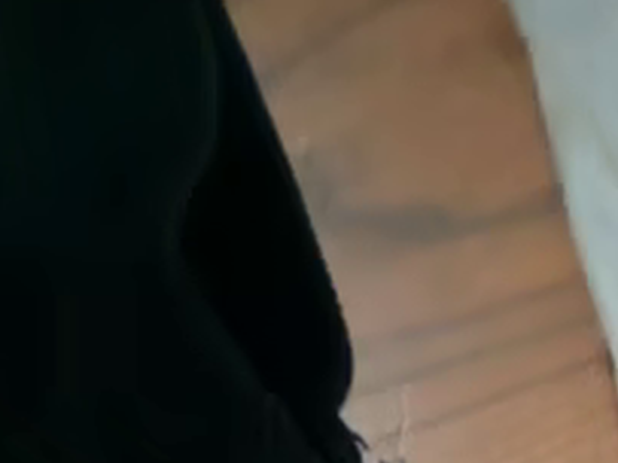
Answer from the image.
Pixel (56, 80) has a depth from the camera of 171mm.
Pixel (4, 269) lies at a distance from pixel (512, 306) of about 119mm.
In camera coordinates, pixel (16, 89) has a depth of 170mm.
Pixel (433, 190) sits 214mm from the camera.
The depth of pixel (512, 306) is 237mm.
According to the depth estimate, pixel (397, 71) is 199mm from the camera.
